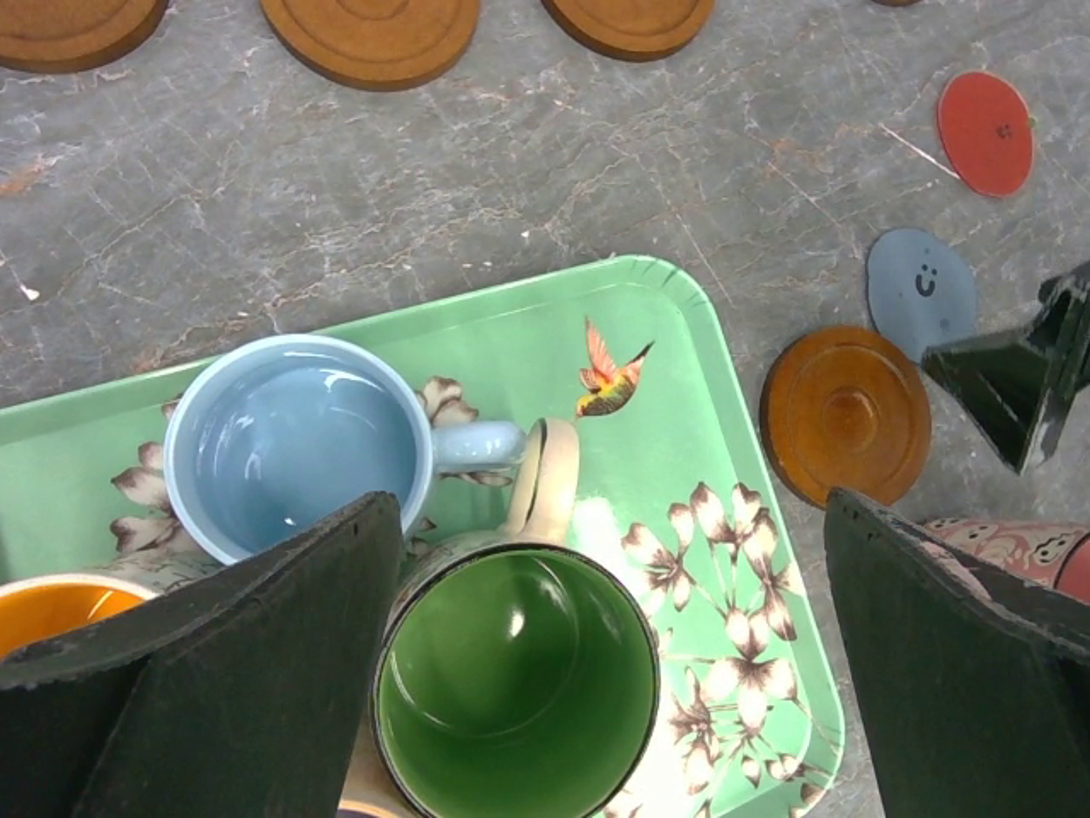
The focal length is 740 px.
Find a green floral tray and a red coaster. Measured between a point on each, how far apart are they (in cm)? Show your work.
Green floral tray: pixel (21, 486), depth ≈ 31.0 cm
Red coaster: pixel (985, 128), depth ≈ 49.1 cm
Difference across the image ≈ 54.8 cm
Depth difference = 49.1 - 31.0 = 18.1 cm
Straight-line distance = sqrt(difference across the image^2 + depth difference^2) = sqrt(54.8^2 + 18.1^2) = 57.7 cm
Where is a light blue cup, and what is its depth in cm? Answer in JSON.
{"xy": [297, 433], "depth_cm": 34.0}
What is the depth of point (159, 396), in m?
0.327
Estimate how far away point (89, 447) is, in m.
0.319
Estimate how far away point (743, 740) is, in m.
0.392
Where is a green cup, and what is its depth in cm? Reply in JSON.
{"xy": [518, 673], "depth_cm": 35.2}
